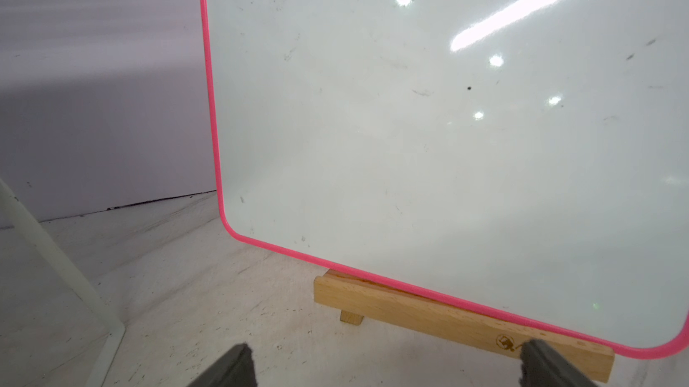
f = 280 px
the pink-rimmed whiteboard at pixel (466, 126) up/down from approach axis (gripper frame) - 4.8 cm up
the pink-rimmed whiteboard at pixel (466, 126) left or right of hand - Right
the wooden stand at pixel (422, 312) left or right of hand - Right
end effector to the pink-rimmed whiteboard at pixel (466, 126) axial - 10.6 cm
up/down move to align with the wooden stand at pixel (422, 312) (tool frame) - 6.1 cm down
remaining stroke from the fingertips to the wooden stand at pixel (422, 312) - 7.5 cm
